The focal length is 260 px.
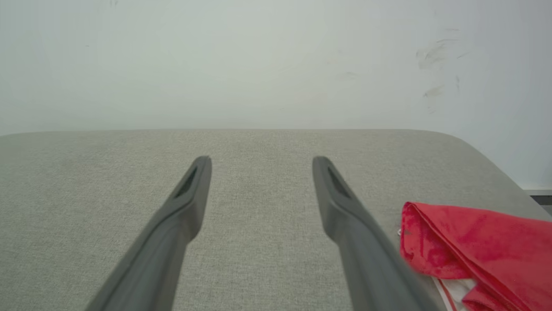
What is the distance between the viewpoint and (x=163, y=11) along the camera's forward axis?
1.831ft

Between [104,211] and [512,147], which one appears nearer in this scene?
[104,211]

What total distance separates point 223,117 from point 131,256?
64.8 cm

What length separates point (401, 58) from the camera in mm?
594

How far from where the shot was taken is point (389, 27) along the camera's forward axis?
563 mm

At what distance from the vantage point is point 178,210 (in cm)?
7.9

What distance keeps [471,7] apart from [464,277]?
57.1 centimetres

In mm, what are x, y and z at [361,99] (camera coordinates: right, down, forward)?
(213, -141, 651)

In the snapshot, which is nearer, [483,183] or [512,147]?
[483,183]

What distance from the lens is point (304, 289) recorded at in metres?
0.240

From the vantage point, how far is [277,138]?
1.573 ft

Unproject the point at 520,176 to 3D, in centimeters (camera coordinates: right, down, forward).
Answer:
(69.0, 6.1, 73.6)

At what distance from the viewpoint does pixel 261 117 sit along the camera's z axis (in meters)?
0.688

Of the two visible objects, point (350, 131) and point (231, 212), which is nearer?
point (231, 212)

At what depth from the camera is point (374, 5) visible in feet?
1.780

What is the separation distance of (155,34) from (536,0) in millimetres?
826

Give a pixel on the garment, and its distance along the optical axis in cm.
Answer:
(501, 255), 23.6 cm

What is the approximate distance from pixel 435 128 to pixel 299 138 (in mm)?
421
